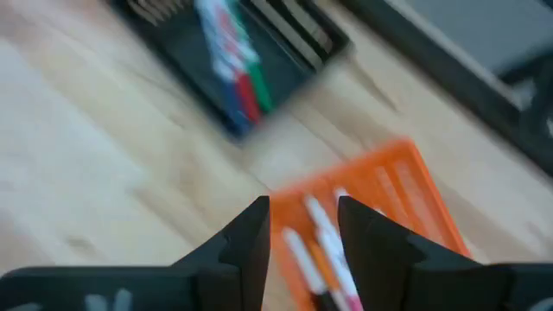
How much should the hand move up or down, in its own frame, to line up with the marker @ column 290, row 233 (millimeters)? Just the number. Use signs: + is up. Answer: -77
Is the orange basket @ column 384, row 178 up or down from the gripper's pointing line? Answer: down
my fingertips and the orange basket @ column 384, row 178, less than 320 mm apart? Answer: Yes.
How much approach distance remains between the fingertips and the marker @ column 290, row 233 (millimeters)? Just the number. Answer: 88
